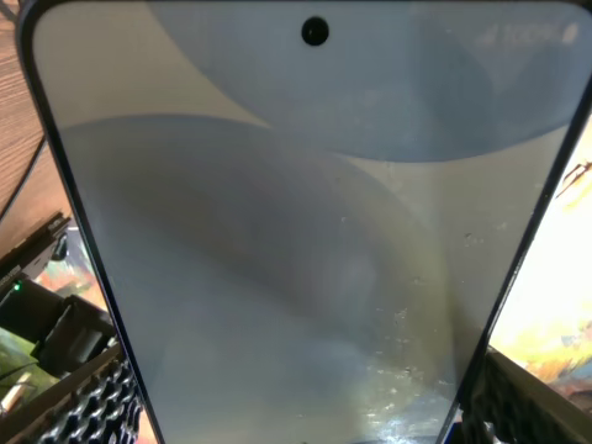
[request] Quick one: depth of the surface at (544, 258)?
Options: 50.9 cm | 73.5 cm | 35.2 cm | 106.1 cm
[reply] 106.1 cm
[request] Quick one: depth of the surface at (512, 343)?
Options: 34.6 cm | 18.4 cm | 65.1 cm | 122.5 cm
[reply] 122.5 cm
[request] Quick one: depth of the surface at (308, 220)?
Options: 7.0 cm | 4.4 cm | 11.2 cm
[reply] 7.0 cm
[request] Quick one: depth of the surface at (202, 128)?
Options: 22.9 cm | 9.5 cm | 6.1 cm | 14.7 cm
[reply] 6.1 cm
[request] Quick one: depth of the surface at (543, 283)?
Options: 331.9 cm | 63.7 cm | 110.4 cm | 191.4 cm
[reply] 110.4 cm
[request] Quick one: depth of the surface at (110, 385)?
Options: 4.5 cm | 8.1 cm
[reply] 8.1 cm
